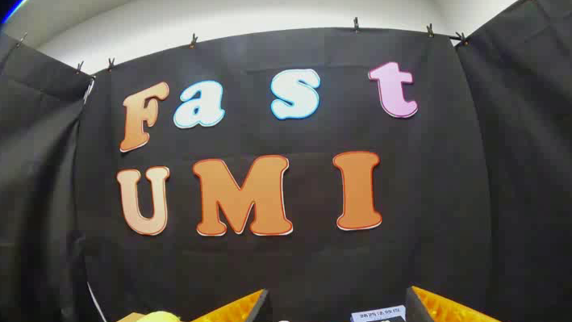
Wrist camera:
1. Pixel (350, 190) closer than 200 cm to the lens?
yes
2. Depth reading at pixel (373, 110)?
96.5 cm
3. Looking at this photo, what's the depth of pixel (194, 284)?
87.7 cm
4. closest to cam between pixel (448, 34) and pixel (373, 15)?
pixel (448, 34)
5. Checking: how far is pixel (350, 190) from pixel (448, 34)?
117.4 cm
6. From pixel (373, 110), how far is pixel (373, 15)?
88.3 cm
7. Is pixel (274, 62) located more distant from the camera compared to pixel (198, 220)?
yes
